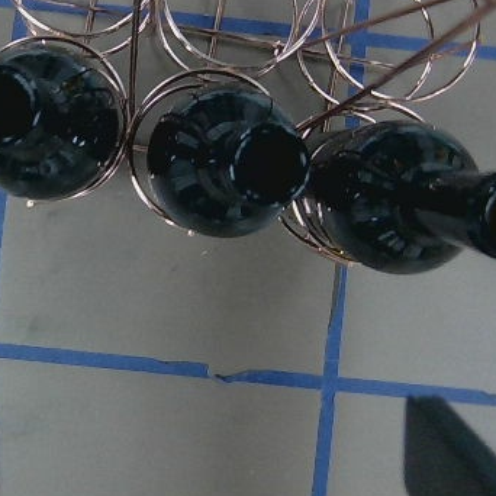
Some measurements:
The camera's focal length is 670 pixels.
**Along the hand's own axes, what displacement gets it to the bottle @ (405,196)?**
Right 94 mm, up 36 mm, forward 118 mm.

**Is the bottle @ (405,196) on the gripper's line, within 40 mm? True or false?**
False.

